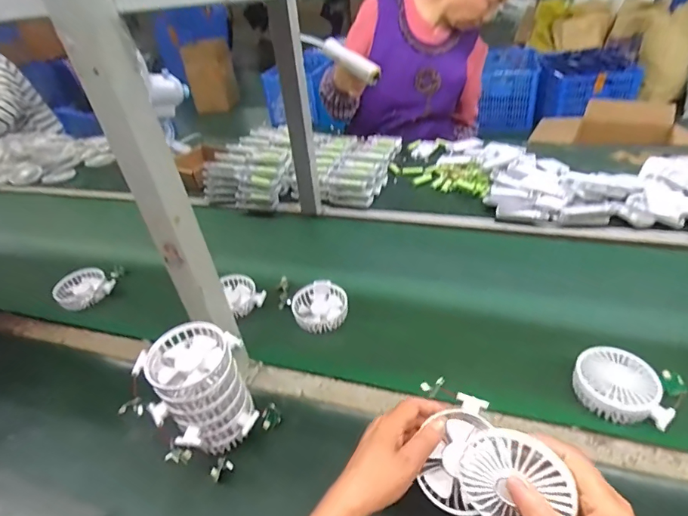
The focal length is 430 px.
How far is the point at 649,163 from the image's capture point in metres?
0.920

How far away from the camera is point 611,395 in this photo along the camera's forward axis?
1.692ft

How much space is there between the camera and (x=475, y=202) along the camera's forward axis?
3.010 ft

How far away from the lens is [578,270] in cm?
80.6

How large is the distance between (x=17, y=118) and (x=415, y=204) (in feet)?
5.074

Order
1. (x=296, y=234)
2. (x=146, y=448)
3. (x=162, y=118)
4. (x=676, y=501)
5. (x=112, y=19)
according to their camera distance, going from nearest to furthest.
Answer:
1. (x=112, y=19)
2. (x=676, y=501)
3. (x=146, y=448)
4. (x=296, y=234)
5. (x=162, y=118)

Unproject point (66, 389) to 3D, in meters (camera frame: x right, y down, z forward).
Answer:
(-0.421, 0.198, 0.648)

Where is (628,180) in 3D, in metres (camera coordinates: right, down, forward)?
(0.573, -0.157, 0.880)

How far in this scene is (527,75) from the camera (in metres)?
2.526

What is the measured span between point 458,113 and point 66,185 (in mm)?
1182

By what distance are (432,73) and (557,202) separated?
0.572 m

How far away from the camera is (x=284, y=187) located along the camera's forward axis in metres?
0.995

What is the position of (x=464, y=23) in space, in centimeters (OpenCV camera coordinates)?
(32.0, -62.7, 114.4)

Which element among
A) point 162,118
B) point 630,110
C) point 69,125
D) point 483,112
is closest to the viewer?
point 162,118

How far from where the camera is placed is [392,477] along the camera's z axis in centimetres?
39.2

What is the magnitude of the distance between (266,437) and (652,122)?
1.510 m

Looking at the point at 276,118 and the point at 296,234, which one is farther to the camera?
the point at 276,118

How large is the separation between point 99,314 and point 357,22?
0.994 metres

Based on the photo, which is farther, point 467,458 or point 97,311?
point 97,311

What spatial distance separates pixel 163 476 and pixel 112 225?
3.189 feet

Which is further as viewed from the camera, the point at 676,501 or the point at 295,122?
the point at 295,122

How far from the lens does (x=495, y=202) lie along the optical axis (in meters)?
0.858

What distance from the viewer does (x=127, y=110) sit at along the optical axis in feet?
1.285
